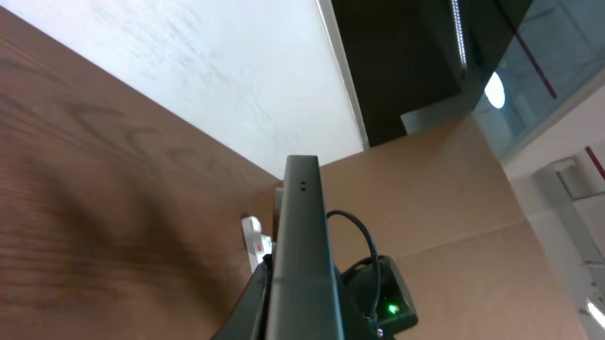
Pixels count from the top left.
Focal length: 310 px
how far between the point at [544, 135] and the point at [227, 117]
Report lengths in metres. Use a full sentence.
A string stretched from the point at [544, 135] to the point at [227, 117] would measure 2.306 metres.

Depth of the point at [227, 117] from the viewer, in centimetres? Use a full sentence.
The point at [227, 117] sits 73.8 centimetres from the camera.

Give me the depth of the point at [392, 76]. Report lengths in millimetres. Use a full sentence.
Looking through the camera, the point at [392, 76] is about 789 millimetres away.

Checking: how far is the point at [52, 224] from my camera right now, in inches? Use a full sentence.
The point at [52, 224] appears at a camera distance of 13.4 inches.

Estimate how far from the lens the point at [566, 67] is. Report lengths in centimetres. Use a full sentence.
The point at [566, 67] lies at roughly 281.7 centimetres from the camera.

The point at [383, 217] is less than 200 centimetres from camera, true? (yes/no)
yes

